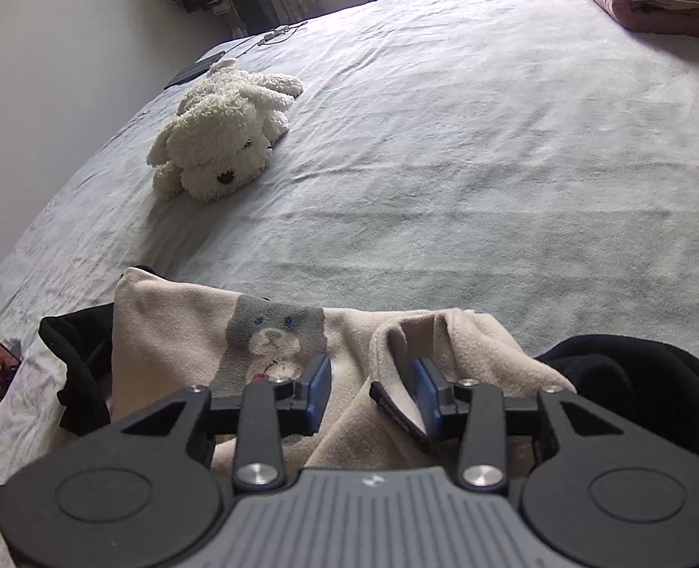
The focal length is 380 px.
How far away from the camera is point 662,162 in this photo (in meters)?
0.22

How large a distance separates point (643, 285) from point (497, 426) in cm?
18.3

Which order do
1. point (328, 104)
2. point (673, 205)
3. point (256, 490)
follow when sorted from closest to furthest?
point (256, 490)
point (673, 205)
point (328, 104)

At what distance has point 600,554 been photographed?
34 mm

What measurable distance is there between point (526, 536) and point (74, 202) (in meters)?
1.05

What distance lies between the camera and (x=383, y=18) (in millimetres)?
783

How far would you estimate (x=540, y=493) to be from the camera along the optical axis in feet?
0.16

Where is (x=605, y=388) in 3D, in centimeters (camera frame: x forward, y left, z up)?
(11.7, -9.5, -4.0)

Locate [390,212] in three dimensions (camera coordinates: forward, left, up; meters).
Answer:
(0.304, -0.033, 0.058)

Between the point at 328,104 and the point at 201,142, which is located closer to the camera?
the point at 201,142

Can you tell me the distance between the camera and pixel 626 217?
0.697 ft

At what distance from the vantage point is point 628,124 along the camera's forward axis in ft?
0.87

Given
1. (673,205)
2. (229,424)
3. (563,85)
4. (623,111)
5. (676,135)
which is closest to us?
(229,424)

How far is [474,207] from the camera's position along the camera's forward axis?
0.895ft

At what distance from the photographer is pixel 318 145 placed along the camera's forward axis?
16.76 inches

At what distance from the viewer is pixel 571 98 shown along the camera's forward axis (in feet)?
1.05

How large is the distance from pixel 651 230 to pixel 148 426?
28.5 centimetres

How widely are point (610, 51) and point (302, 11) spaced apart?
2.15 meters

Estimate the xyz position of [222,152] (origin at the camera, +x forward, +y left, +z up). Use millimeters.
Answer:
(394, 143, 144)

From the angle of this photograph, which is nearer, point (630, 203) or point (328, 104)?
point (630, 203)

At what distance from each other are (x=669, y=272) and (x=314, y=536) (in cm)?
24.4

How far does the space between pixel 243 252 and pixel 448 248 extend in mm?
184

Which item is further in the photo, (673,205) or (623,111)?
(623,111)
